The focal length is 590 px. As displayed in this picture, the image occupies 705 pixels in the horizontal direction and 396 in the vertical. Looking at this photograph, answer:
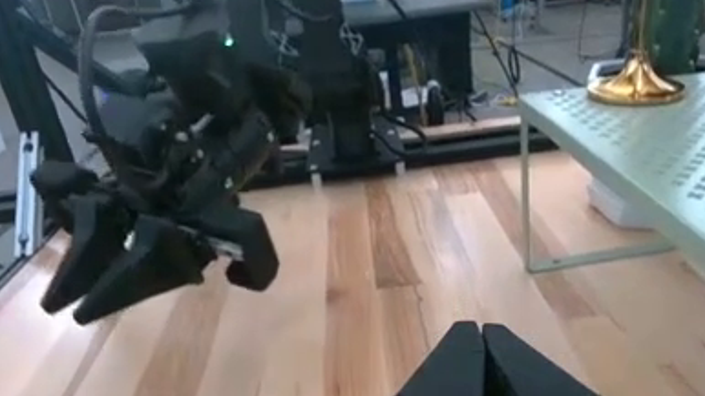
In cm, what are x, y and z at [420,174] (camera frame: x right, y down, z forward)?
(8.7, -2.9, 74.4)

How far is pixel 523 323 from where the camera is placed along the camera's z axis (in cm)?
42.7

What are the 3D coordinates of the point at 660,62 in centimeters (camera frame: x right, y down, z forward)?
(26.8, -11.8, 50.3)

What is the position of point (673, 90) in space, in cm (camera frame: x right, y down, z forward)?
(21.4, -7.3, 38.3)

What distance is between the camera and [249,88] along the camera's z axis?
46.5cm

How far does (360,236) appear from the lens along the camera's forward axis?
1.988 feet

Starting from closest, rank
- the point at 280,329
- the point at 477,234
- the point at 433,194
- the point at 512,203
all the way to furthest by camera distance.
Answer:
the point at 280,329, the point at 477,234, the point at 512,203, the point at 433,194

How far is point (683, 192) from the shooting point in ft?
0.816

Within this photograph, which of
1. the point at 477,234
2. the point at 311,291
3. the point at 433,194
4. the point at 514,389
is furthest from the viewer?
the point at 433,194

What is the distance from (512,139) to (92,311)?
561 millimetres

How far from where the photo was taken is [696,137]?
1.031 ft

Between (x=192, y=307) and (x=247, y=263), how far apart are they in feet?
0.477

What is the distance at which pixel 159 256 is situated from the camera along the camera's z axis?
0.401 metres

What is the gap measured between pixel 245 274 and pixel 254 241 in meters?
0.024

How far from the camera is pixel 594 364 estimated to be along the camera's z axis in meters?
0.373

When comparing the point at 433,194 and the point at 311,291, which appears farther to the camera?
the point at 433,194

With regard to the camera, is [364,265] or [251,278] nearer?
[251,278]

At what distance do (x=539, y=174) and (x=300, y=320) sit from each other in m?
0.360

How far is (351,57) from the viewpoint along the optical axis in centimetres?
70.5

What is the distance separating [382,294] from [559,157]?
35.8 centimetres

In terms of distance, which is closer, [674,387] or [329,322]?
[674,387]

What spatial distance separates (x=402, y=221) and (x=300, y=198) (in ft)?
0.503

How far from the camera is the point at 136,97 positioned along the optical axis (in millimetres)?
412
